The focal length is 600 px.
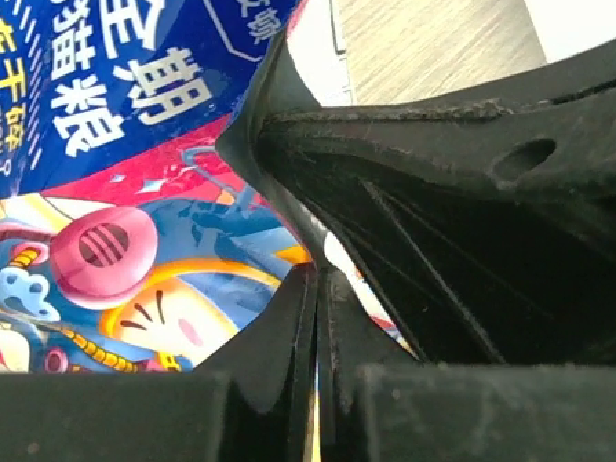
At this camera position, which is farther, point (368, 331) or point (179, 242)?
point (179, 242)

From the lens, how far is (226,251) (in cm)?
17.2

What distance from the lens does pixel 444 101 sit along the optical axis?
113 millimetres

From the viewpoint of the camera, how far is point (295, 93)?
136mm

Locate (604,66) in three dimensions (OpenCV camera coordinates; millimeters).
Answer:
(45, -25, 87)

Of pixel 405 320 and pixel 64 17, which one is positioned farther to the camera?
pixel 64 17

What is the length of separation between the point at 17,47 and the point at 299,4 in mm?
87

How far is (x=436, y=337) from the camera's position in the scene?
12.7 centimetres

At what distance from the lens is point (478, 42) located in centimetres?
54.8

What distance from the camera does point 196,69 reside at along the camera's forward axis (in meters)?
0.145

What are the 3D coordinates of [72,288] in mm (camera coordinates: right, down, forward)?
(-74, 18, 190)

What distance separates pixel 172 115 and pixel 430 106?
0.069 metres

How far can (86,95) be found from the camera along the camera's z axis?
156mm

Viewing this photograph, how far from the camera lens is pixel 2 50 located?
168 mm

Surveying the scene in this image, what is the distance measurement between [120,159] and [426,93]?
39.8cm

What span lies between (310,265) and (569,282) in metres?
0.066

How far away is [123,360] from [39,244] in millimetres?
46

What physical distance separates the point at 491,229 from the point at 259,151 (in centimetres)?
6.0

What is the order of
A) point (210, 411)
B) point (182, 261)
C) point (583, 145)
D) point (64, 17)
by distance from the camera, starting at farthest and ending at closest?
point (182, 261), point (64, 17), point (583, 145), point (210, 411)

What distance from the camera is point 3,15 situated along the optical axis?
0.163 metres

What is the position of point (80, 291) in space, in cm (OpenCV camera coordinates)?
(-7.1, 1.9, 18.9)

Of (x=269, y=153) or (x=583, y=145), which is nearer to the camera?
(x=583, y=145)

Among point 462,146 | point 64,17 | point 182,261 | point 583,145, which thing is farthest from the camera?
point 182,261
